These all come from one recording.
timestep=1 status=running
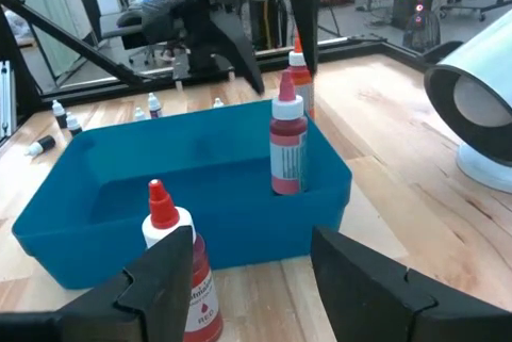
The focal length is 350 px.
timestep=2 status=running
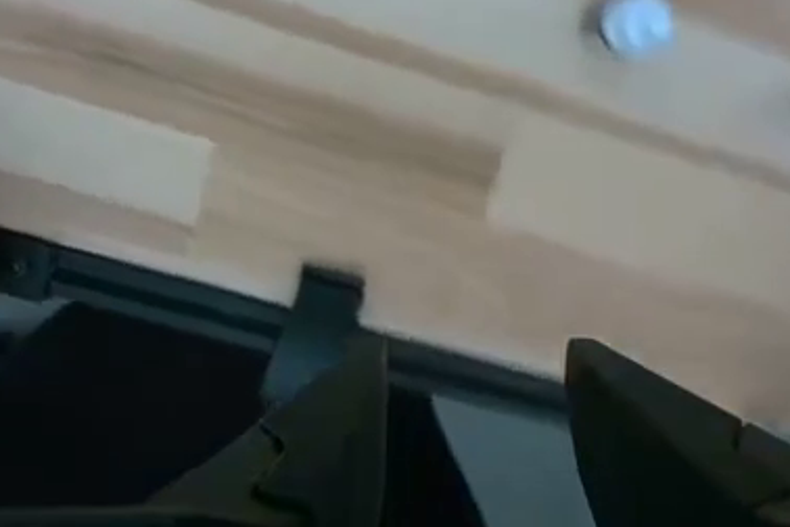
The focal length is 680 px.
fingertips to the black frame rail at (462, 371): 16.7 cm.
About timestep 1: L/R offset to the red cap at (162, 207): 3.7 cm left.
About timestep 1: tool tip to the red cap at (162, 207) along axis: 5.7 cm.
